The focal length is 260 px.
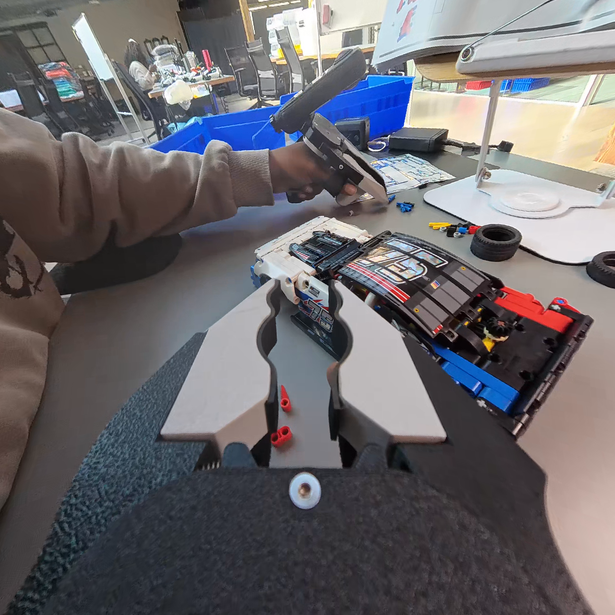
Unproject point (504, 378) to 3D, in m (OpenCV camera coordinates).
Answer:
(0.110, 0.040, 0.148)

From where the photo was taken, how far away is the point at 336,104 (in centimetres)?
60.1

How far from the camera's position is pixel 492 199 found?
36.3 centimetres

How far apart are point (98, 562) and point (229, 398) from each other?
36 mm

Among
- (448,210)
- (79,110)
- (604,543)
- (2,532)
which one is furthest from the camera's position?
(79,110)

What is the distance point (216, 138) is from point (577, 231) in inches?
28.94

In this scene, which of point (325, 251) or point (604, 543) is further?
point (325, 251)

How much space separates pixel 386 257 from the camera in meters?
0.204

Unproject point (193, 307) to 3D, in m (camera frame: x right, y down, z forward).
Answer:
(-0.134, -0.001, 0.306)

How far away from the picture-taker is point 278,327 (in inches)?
10.38

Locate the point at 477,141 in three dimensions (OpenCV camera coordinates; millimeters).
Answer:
(1578, -1544, 2451)

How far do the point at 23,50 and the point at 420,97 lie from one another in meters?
6.518

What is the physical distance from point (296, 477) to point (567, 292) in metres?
0.311

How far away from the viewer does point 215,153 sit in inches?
13.81

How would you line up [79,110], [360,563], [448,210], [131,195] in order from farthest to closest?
[79,110] > [448,210] > [131,195] > [360,563]

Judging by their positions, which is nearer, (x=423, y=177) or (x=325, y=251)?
(x=325, y=251)

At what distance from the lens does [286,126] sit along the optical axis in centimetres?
34.7

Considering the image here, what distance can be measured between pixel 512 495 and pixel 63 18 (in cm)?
842.2

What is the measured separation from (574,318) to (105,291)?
47.8 cm

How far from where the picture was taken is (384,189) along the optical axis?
15.39 inches

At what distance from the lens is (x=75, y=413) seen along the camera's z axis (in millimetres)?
227

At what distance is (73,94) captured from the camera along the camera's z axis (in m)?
4.438

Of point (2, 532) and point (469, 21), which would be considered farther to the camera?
point (469, 21)
